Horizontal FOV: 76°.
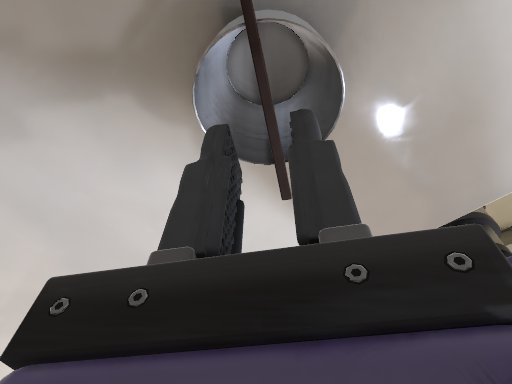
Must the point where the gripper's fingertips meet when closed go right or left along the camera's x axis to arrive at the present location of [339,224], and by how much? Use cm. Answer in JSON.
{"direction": "right", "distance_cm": 1.7}

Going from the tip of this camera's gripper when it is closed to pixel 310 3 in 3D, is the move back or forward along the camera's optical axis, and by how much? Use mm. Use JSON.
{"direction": "forward", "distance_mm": 57}

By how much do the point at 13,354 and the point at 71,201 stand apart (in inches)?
11.40

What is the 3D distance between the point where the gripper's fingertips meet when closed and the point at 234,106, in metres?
0.097

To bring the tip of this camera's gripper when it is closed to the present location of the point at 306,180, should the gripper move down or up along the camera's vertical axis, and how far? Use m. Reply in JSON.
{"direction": "down", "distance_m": 0.019}

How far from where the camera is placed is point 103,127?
10.51 inches

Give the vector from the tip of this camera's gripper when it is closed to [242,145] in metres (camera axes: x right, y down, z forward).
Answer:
(-0.013, -0.009, 0.069)

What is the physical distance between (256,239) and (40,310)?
0.928 ft

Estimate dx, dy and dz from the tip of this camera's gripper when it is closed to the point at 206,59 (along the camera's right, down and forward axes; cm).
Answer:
(-3.3, -5.7, 4.3)

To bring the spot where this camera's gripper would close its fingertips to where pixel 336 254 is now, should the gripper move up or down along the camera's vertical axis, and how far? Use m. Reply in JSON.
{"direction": "down", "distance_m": 0.035}

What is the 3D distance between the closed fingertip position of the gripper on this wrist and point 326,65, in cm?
8.9

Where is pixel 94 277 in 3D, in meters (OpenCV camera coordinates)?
(-0.036, 0.019, 0.073)

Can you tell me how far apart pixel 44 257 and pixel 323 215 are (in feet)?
1.284

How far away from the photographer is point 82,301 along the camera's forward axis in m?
0.069

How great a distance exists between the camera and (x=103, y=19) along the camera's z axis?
0.217 meters

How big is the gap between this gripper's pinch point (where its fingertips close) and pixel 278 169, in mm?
56

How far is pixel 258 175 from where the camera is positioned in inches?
11.59

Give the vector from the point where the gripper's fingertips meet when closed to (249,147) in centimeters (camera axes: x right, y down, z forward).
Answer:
(-0.8, -0.8, 7.0)

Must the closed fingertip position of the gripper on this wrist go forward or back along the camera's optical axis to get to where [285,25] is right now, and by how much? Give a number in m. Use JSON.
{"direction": "forward", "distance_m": 0.062}

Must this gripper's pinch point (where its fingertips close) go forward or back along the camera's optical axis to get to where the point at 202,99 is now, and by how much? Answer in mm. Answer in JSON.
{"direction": "forward", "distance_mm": 50}
